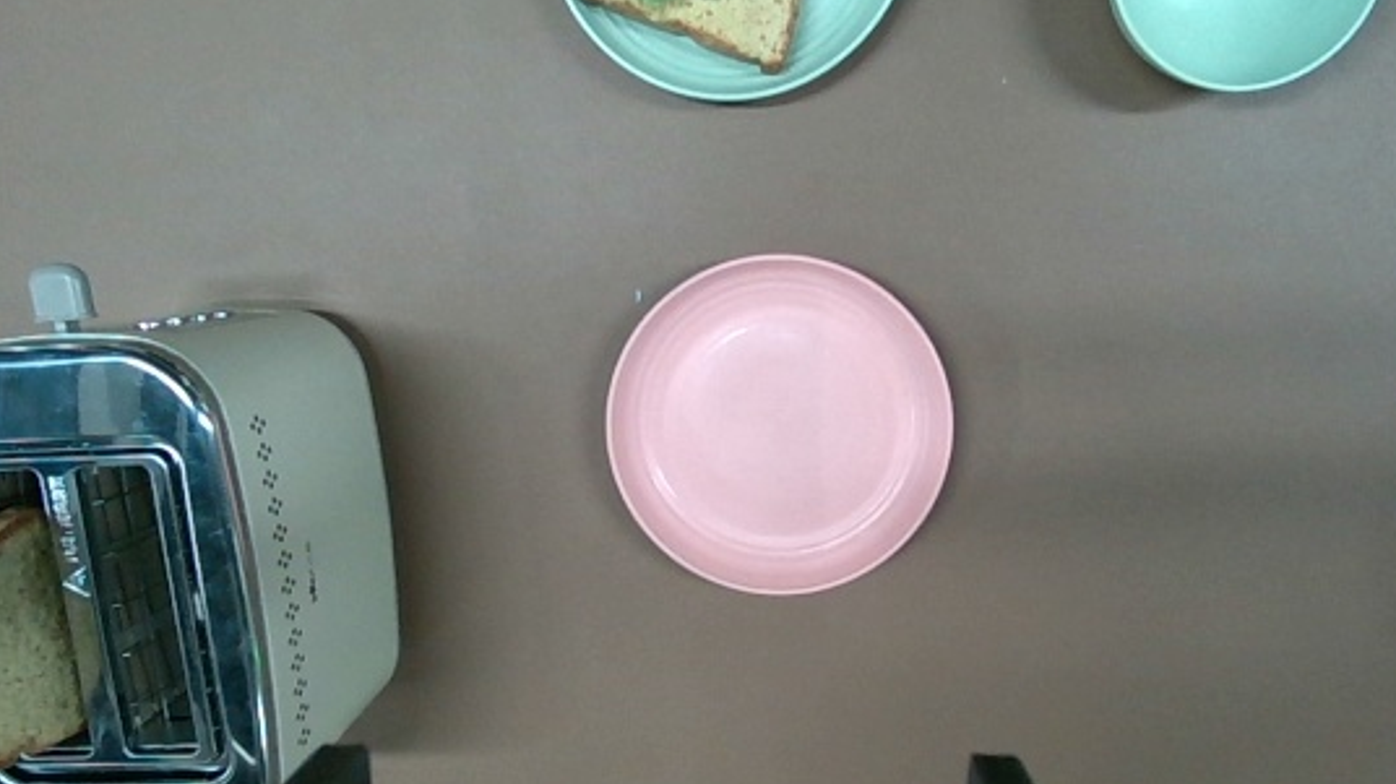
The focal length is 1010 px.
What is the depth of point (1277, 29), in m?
0.53
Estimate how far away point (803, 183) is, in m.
0.58
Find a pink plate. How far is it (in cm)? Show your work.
Position in the image: (782, 402)
Opposite edges: (608, 424), (951, 424)
Size in the image = 951 - 608 = 343 px
Actual size ≈ 20.1 cm
Depth = focal length × actual size / size in the image = 1010 × 20.1 / 343 = 59.2 cm
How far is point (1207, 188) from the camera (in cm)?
56.4
